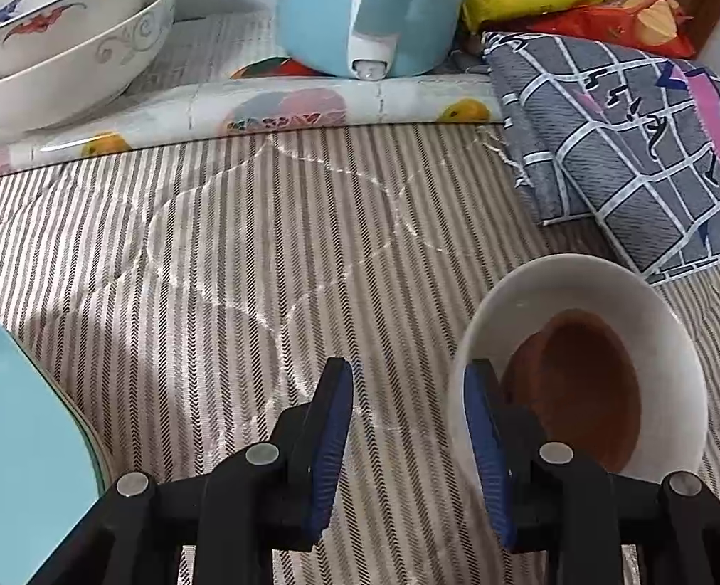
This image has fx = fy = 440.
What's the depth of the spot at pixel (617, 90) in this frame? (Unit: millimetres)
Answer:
245mm
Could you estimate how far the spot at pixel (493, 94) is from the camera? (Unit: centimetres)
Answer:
26.9cm
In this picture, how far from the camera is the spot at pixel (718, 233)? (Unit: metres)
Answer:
0.258m
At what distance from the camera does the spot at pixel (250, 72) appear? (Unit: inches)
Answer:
12.0in
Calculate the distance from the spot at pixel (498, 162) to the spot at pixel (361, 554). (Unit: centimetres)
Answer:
24.9cm
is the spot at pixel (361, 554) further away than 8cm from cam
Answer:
yes
